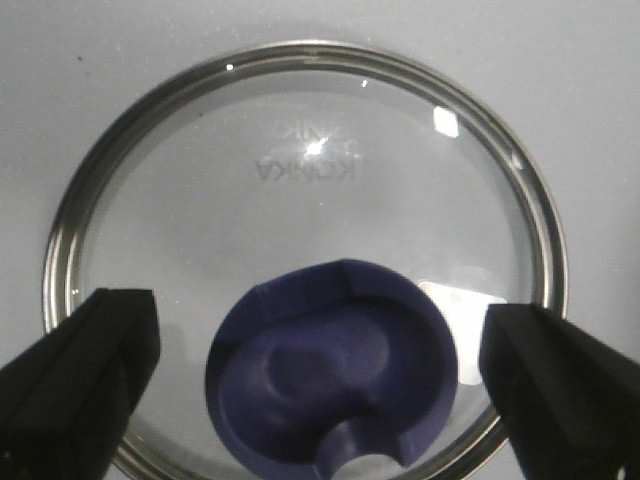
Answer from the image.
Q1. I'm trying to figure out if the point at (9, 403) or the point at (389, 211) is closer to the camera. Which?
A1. point at (9, 403)

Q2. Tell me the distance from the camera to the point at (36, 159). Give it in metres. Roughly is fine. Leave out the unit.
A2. 0.16

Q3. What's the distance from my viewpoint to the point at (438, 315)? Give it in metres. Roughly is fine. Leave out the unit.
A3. 0.12

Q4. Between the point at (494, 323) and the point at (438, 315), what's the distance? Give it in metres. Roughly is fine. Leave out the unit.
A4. 0.02

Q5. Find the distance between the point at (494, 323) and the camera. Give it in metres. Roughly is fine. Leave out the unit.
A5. 0.10

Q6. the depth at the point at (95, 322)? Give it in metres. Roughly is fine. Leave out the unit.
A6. 0.09

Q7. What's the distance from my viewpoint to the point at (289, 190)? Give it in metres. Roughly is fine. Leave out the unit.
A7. 0.17

